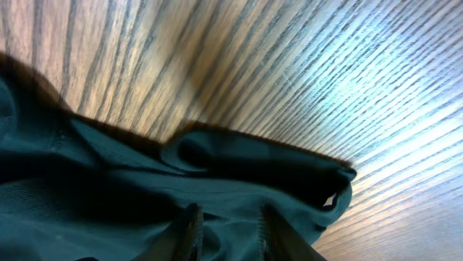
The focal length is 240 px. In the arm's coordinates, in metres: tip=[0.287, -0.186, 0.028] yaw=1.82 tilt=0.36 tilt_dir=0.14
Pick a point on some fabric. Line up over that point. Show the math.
Fabric: pixel (94, 196)
Where the gripper would land: (232, 156)
Error right in the picture ≈ -0.079 m
Error up in the picture ≈ -0.029 m
Picture right, in the arm's axes = (cos(yaw), sin(yaw)) = (cos(1.82), sin(1.82)) = (-0.247, 0.969)
Picture up, in the arm's axes = (-sin(yaw), cos(yaw)) = (-0.969, -0.247)
Move = error right · picture right + error up · picture up = -0.079 · (-0.247, 0.969) + (-0.029) · (-0.969, -0.247) = (0.048, -0.069) m
Goal = tip + move = (0.287, -0.186) + (0.048, -0.069) = (0.335, -0.255) m
Distance to move = √(0.048² + (-0.069)²) = 0.084 m
Lined up already (within 0.02 m)? 0.084 ≥ 0.02, so no
